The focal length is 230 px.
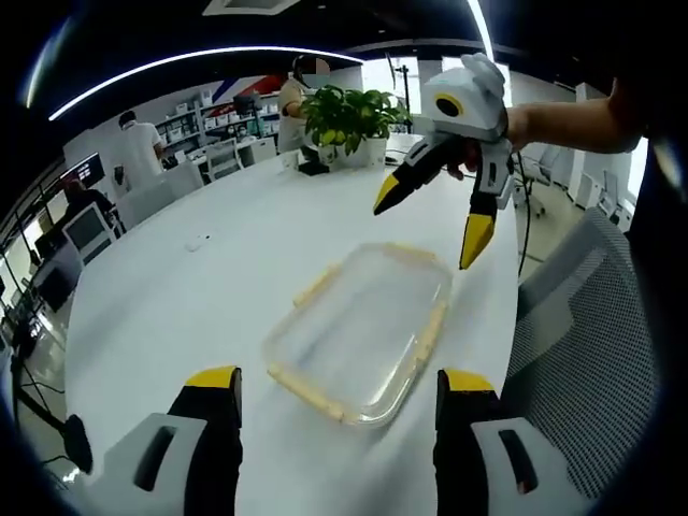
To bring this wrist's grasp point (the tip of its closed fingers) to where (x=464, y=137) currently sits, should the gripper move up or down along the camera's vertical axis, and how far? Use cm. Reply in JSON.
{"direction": "up", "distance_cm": 18.2}

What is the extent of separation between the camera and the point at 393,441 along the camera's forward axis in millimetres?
146

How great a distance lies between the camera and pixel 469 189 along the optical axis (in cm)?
55.6

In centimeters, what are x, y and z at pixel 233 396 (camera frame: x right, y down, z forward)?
(-4.5, 5.6, 7.8)

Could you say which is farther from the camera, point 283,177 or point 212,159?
point 212,159

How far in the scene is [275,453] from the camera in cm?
14.1

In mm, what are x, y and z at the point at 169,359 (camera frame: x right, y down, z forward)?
(-222, 122, 214)

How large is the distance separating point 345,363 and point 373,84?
257.92 inches

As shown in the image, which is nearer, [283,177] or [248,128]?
[283,177]

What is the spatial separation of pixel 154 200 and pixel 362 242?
3.220 ft

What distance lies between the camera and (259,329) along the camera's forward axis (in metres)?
0.253

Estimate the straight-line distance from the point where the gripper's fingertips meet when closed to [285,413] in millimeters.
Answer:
109

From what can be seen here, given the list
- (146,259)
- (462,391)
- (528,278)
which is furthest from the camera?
(146,259)

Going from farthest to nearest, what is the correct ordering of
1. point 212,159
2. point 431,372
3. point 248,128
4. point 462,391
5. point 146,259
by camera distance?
point 248,128 → point 212,159 → point 146,259 → point 431,372 → point 462,391

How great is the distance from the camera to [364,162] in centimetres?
73.2

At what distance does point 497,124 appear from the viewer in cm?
13.2

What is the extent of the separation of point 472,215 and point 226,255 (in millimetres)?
394

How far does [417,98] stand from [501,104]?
5.820 meters

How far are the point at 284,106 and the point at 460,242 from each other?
139.5cm

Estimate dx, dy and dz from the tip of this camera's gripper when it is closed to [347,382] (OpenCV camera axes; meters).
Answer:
(0.010, 0.060, 0.072)

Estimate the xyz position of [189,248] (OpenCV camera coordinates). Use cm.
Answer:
(-33.7, -3.7, 42.8)

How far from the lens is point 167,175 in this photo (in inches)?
30.47

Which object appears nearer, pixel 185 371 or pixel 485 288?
pixel 185 371

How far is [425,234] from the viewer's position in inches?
15.07

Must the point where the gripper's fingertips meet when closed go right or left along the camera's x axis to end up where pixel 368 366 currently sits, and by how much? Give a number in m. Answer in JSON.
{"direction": "right", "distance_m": 0.030}

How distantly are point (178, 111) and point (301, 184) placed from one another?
584.2 centimetres

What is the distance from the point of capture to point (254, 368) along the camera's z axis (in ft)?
0.695
